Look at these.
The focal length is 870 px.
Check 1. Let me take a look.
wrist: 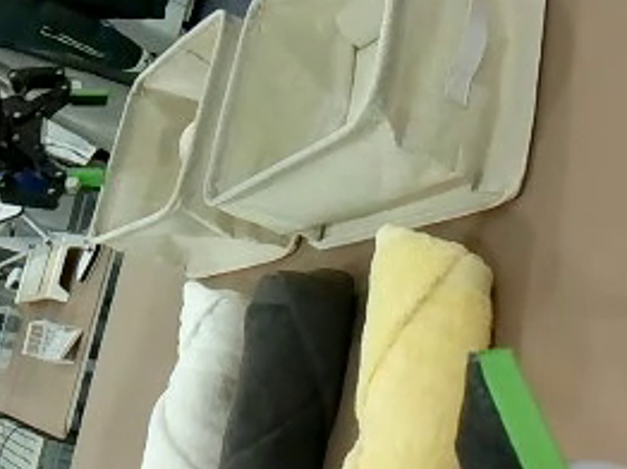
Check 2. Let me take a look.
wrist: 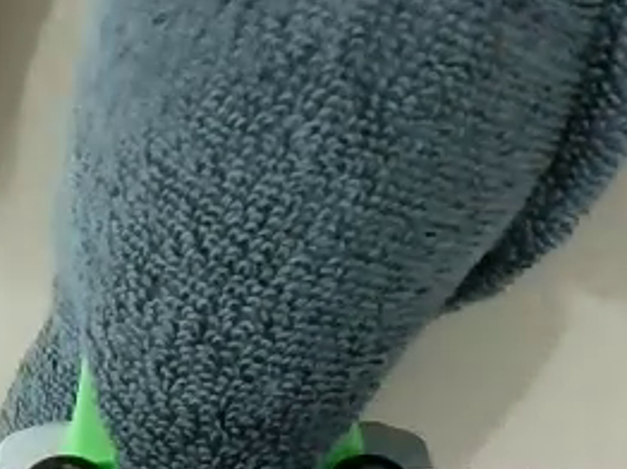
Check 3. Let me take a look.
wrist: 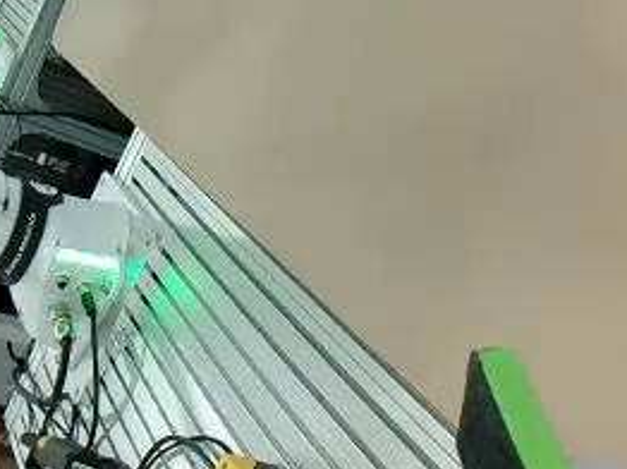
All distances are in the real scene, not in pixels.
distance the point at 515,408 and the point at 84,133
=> Somewhere around 206.4 centimeters.
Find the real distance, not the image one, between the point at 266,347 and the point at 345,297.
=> Close to 30.9 centimeters.
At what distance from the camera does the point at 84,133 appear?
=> Approximately 208.3 centimeters.
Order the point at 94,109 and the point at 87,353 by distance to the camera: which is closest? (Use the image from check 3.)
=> Pretty sure it's the point at 87,353.
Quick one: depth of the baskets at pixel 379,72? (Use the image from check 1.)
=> Looks like 52.4 centimeters.
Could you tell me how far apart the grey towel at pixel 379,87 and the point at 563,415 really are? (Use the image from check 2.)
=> About 13.6 centimeters.
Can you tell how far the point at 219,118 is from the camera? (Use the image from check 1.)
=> Roughly 77.3 centimeters.
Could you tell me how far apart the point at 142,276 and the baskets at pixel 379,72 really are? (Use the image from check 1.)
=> Approximately 74.9 centimeters.
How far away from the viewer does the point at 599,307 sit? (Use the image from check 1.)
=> That's 48.2 centimeters.
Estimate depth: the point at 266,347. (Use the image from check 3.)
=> Maybe 76.1 centimeters.
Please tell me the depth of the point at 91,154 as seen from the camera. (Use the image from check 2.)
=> Somewhere near 10.5 centimeters.
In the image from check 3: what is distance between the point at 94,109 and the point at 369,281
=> Estimated: 173.6 centimeters.
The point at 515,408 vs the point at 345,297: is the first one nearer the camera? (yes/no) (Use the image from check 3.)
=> yes
